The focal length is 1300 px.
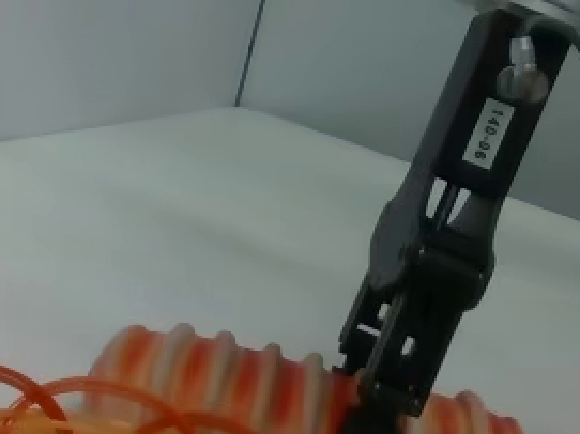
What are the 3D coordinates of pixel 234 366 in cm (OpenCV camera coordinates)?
(-1.8, 4.7, 41.4)

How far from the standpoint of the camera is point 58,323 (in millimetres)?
523

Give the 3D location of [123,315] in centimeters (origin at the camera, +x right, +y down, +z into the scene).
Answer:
(-7.0, 4.2, 54.9)

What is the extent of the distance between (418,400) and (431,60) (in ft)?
1.919

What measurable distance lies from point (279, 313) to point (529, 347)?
125mm

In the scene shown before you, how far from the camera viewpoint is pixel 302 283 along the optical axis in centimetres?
64.1

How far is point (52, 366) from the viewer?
48.6 cm

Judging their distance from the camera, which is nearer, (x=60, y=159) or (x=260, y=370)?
(x=260, y=370)

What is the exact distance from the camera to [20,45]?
73.3 centimetres

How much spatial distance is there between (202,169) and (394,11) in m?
0.240

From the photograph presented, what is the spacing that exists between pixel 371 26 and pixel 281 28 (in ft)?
0.225

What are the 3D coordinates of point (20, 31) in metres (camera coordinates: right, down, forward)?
(-0.153, -0.106, 0.728)

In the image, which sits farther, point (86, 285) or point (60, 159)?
point (60, 159)

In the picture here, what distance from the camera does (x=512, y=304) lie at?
68.7cm

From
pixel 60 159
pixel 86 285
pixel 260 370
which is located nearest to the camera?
pixel 260 370

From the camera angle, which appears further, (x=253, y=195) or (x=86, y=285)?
(x=253, y=195)

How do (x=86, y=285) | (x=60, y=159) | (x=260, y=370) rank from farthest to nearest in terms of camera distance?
(x=60, y=159) > (x=86, y=285) > (x=260, y=370)

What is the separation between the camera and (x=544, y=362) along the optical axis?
61.9cm

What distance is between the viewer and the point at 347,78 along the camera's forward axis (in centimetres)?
97.2

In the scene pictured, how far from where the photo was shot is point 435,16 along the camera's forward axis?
3.099ft

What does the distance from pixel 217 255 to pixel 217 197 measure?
101mm

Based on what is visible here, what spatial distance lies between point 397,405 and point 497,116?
91mm

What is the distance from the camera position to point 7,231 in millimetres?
610
